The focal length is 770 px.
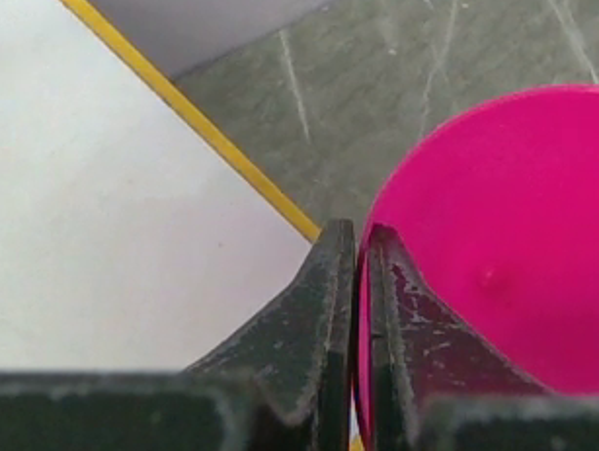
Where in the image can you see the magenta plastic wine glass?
[590, 245]

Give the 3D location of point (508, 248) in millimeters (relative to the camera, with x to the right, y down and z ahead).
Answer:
(48, 5, 173)

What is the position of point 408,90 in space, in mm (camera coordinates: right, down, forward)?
(54, -67, 373)

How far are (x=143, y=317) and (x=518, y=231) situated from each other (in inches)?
5.37

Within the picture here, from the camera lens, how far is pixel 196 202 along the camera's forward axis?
0.265 meters

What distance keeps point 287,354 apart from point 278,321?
1.2 centimetres

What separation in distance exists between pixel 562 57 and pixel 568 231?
240mm

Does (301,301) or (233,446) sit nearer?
(233,446)

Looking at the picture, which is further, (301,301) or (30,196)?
(30,196)

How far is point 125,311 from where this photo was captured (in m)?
0.256

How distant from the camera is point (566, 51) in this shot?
0.376 meters

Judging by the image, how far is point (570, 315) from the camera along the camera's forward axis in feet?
0.566

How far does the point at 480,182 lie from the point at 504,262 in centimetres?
2.7

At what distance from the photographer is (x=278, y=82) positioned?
37.9 centimetres

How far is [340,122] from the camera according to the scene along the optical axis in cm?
36.9

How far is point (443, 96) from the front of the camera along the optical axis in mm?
371

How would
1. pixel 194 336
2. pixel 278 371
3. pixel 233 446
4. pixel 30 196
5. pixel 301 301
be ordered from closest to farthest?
1. pixel 233 446
2. pixel 278 371
3. pixel 301 301
4. pixel 30 196
5. pixel 194 336

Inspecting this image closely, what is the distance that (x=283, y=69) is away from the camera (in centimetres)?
38.1
